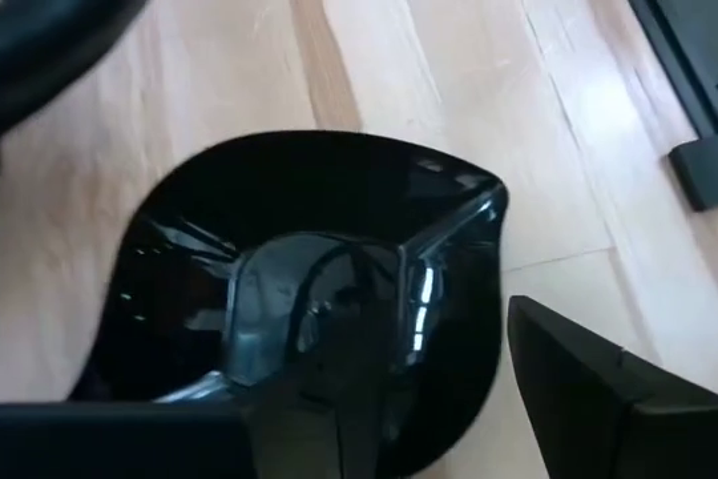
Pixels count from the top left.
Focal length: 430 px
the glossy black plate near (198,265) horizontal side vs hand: left
